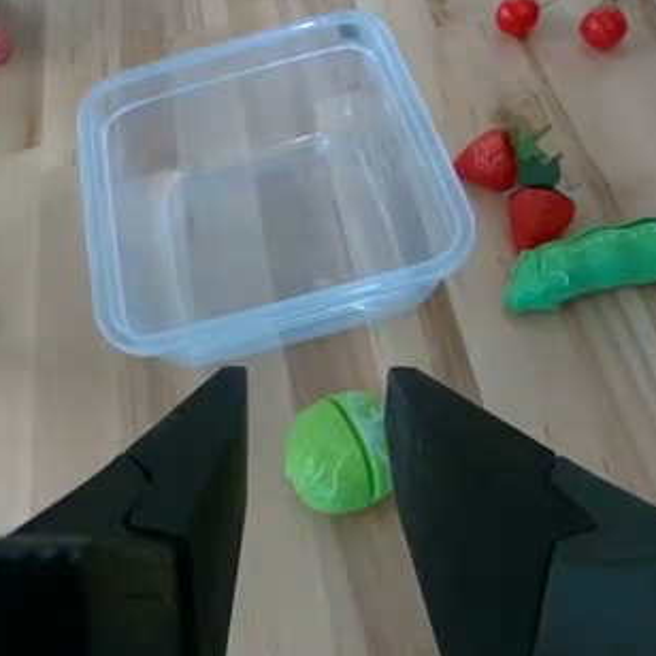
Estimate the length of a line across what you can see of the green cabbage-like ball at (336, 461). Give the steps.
Real size: about 5.0 cm
Opposite edges: (329, 395), (343, 513)
Size in pixels = sqrt((343 - 329)^2 + (513 - 395)^2) = 119 px
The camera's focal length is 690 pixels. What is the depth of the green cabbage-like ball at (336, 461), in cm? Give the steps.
Depth = focal length * real size / size in pixels = 690 * 5.0 / 119 = 29.0 cm
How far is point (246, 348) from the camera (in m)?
0.340
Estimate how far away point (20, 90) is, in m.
0.493
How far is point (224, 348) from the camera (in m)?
0.330
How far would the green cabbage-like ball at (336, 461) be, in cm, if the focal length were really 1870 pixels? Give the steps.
Depth = focal length * real size / size in pixels = 1870 * 5.0 / 119 = 78.6 cm
